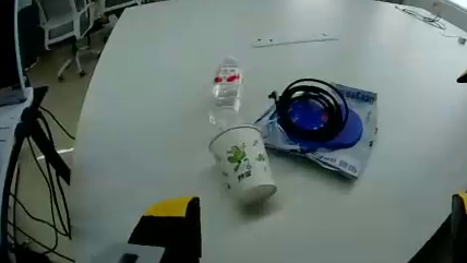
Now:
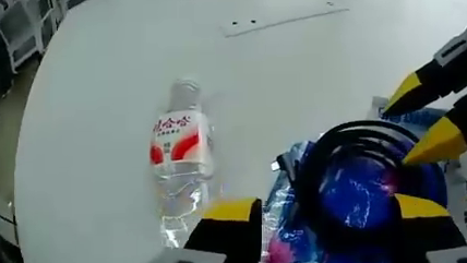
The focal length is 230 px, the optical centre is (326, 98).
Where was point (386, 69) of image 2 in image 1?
[348, 74]
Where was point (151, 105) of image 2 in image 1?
[207, 72]
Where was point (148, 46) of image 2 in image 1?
[203, 44]
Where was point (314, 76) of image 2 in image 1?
[301, 72]
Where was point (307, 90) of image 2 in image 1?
[295, 77]
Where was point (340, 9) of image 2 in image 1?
[331, 38]
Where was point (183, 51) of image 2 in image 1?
[226, 50]
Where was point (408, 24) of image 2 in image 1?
[380, 51]
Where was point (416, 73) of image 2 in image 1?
moved
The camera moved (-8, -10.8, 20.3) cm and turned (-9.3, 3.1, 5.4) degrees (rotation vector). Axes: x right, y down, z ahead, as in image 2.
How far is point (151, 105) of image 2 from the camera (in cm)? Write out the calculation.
In image 1: (207, 72)
Lens distortion: too large to triangulate
Depth by eye ≈ 21.4 cm
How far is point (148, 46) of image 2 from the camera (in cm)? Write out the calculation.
In image 1: (203, 44)
Lens distortion: too large to triangulate
Depth by eye ≈ 28.7 cm
